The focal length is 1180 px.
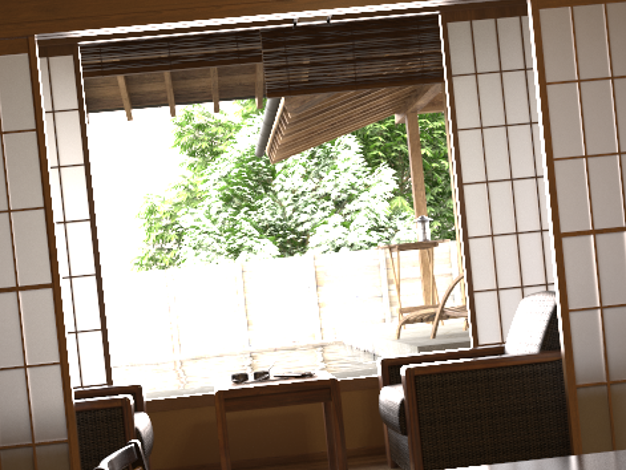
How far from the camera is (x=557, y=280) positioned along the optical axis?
4.58 meters

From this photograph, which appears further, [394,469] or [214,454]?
[214,454]

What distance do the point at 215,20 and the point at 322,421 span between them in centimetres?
244

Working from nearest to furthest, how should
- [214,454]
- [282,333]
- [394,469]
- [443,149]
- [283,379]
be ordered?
[283,379]
[394,469]
[214,454]
[282,333]
[443,149]

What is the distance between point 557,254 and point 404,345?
3.20 m

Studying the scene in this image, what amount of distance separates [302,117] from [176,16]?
4274 millimetres

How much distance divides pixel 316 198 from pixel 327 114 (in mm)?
7856

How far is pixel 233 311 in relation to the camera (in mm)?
12196

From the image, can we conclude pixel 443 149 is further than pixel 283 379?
Yes

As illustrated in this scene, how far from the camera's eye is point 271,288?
12.2 metres

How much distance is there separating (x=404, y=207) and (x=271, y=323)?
7.65m

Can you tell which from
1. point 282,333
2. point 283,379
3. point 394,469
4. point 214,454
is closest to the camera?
point 283,379

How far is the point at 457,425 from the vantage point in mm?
4849

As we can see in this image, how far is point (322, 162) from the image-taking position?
18325 mm

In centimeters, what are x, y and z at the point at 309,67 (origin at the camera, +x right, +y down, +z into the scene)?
(-2, -88, 629)

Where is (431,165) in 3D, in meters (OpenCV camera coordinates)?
(1.89, -1.10, 18.95)

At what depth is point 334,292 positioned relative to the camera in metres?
12.3

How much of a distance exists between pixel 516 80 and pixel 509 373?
6737mm

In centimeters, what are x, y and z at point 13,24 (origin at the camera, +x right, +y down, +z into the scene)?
(-112, -78, 444)

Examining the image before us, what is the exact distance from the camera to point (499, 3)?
631 centimetres

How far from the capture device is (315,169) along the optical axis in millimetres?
18082

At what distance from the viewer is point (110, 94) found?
771 cm

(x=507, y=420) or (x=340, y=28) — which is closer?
(x=507, y=420)
